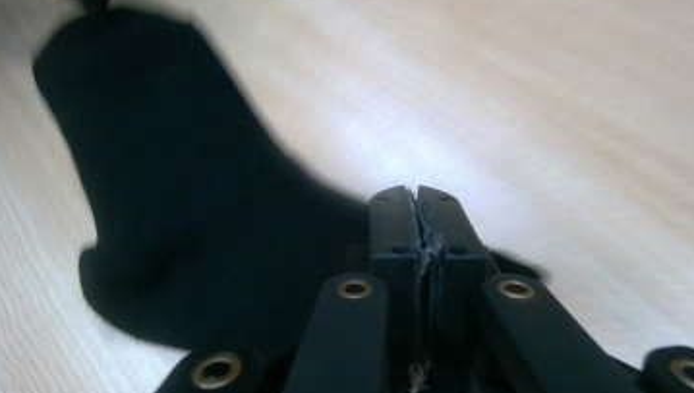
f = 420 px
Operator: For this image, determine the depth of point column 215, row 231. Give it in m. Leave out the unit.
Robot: 0.164
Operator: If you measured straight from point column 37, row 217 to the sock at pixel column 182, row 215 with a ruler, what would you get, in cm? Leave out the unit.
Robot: 6.4
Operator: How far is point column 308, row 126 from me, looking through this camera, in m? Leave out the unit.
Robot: 0.187
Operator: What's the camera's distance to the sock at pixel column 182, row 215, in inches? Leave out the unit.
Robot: 6.6
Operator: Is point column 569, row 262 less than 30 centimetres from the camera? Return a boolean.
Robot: True
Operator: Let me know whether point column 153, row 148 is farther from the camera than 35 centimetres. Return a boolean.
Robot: False
